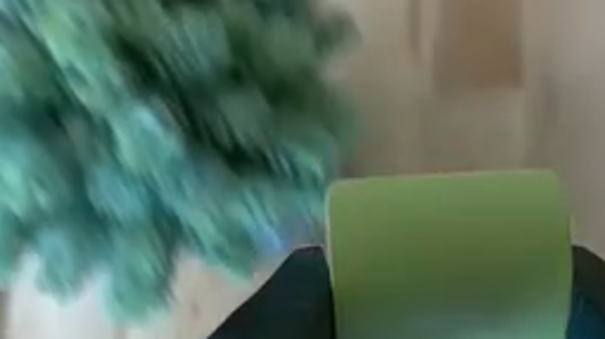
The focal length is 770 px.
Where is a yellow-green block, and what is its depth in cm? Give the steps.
Location: (449, 247)
Endpoints: (332, 284), (569, 272)
Size in the image = sqrt((569 - 332)^2 + (284 - 272)^2) = 237 px
Actual size: about 2.9 cm
Depth = focal length * actual size / size in the image = 770 * 2.9 / 237 = 9.4 cm
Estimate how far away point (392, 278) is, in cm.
9.3
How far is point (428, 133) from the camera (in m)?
0.32
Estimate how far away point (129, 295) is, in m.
0.25
